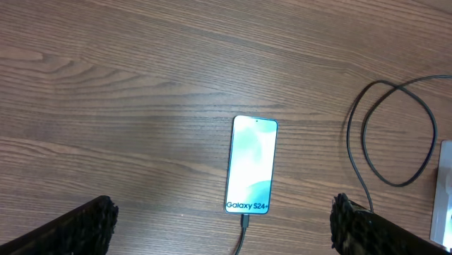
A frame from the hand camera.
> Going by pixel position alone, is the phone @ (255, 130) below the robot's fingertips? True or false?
False
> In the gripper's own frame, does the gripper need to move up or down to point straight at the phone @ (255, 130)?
Down
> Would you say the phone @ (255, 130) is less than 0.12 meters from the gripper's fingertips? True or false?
False
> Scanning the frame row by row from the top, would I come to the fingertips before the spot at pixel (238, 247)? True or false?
True
